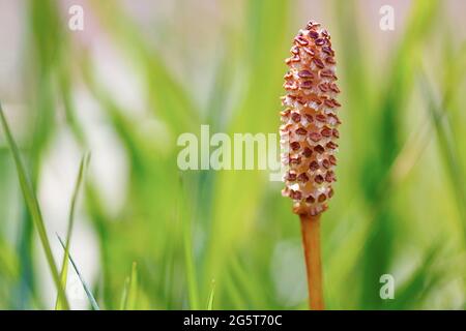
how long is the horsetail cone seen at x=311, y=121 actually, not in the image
0.029 meters or so.
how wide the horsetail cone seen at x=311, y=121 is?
My estimate is 0.008 meters.
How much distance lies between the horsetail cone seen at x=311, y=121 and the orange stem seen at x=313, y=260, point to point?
Estimated: 0.021 meters.
